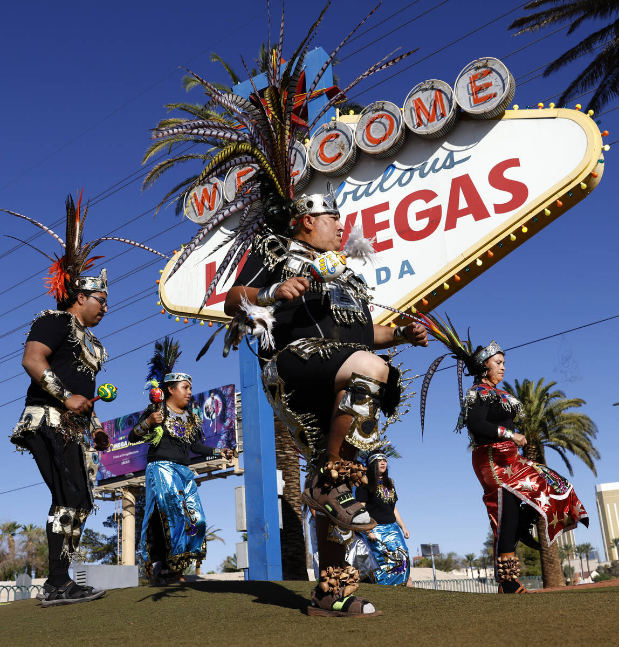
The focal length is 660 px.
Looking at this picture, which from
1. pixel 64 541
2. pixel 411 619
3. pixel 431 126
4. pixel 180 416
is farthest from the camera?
pixel 431 126

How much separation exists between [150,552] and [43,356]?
2.67m

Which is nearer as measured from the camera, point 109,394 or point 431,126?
point 109,394

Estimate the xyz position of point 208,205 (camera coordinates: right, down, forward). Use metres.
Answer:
(-1.58, -1.85, 10.35)

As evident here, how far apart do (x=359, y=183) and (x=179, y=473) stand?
4.87 meters

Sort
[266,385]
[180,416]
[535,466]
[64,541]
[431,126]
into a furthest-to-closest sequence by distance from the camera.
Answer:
[431,126] → [180,416] → [535,466] → [64,541] → [266,385]

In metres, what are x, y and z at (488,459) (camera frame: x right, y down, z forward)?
(1.32, 1.01, 4.90)

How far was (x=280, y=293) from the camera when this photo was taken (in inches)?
107

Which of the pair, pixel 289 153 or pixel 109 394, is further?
pixel 109 394

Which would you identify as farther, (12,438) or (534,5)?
(534,5)

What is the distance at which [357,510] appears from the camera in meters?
2.73

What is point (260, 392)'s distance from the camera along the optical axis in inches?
372

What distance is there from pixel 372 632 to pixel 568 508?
9.48 ft

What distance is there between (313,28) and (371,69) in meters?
0.36

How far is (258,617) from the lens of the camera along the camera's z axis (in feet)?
9.00

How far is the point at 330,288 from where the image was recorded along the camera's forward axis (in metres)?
3.09

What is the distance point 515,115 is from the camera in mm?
7973

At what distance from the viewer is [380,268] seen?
8.08 meters

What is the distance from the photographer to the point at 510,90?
7965mm

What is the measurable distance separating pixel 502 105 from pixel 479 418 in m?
4.62

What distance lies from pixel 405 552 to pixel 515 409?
1.96 meters

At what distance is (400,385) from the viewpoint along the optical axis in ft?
9.93

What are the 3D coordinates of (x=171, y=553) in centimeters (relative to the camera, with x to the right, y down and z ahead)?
(-118, 197, 567)
